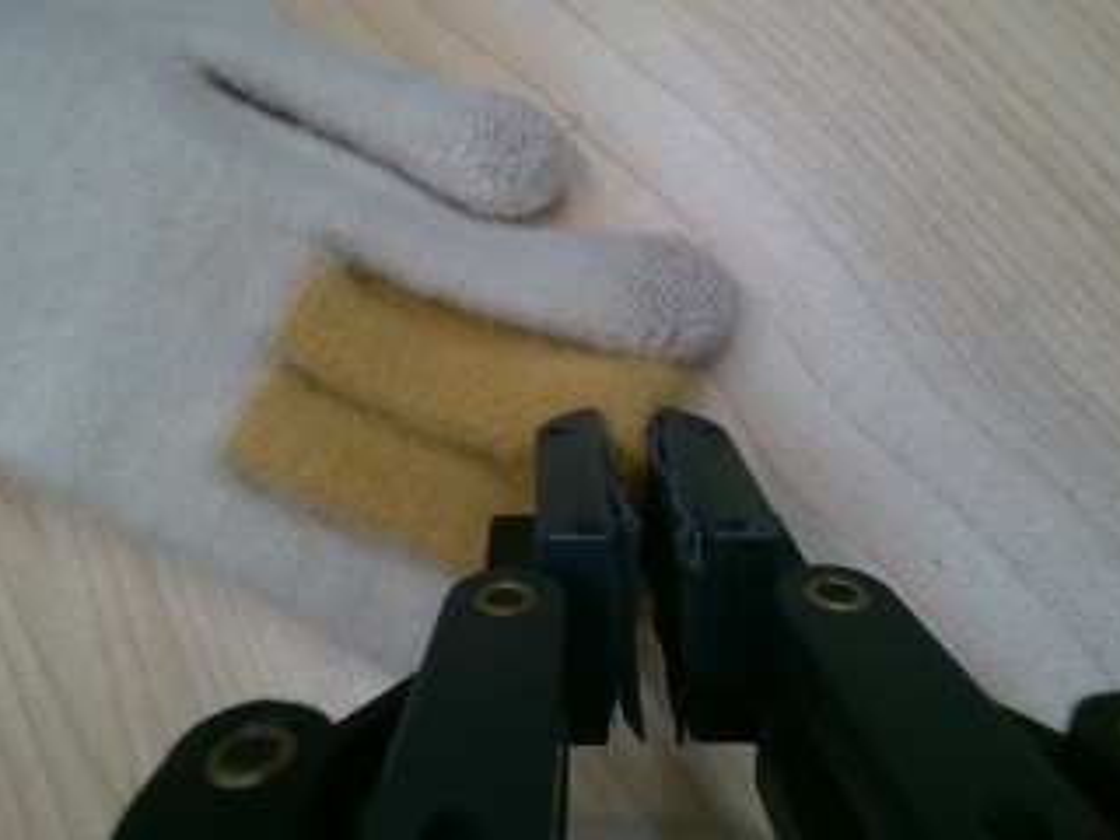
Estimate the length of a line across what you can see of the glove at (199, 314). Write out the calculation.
Physical size ≈ 7.4 cm
Opposite edges: (99, 509), (336, 49)
Size in pixels = √((336 − 99)² + (509 − 49)²) = 517 px
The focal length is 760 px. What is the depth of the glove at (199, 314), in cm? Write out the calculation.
Depth = focal length × physical size ÷ size in pixels = 760 × 7.4 ÷ 517 = 10.9 cm
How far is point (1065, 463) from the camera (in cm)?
11.1
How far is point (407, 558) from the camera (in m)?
0.094
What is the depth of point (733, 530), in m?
0.073
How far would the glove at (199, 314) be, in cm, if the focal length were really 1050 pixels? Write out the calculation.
Depth = focal length × physical size ÷ size in pixels = 1050 × 7.4 ÷ 517 = 15.0 cm
